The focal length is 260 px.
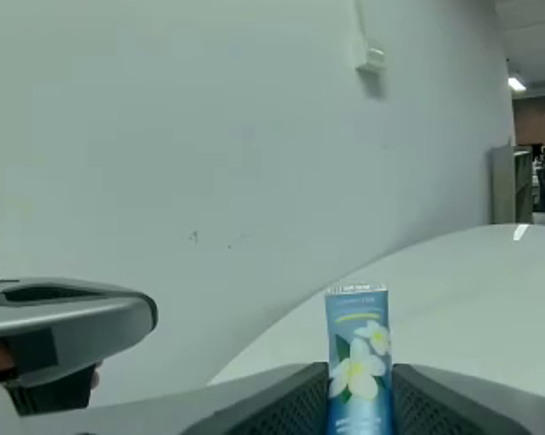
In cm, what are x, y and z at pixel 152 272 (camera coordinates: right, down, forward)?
(-20.5, 8.8, 45.1)

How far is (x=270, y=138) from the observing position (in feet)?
1.79

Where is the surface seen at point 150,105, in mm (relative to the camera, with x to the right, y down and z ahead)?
(-212, -185, 441)

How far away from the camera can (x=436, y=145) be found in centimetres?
85.5

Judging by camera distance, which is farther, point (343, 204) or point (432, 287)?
point (343, 204)

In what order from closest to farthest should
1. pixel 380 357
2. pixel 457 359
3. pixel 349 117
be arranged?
1. pixel 380 357
2. pixel 457 359
3. pixel 349 117

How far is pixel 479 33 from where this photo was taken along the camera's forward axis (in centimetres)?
111.2

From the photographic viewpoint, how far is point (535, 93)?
302.7 cm

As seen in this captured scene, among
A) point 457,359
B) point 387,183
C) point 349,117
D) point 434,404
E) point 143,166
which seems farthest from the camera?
point 387,183

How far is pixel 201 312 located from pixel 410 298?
410mm

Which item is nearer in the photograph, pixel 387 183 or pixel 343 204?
pixel 343 204

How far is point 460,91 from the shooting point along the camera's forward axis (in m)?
0.96

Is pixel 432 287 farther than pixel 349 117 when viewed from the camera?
No

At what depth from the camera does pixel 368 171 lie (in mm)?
681

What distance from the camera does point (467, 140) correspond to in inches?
39.69

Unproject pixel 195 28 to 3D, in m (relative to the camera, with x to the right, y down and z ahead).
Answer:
(-0.163, -0.347, 0.460)

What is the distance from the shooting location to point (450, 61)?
907 millimetres

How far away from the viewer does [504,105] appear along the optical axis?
53.32 inches

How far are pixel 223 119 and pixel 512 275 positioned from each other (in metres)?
0.69

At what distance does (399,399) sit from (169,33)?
58.9cm

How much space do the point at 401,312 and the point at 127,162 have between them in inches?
21.34

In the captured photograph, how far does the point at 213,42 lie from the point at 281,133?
0.729 ft
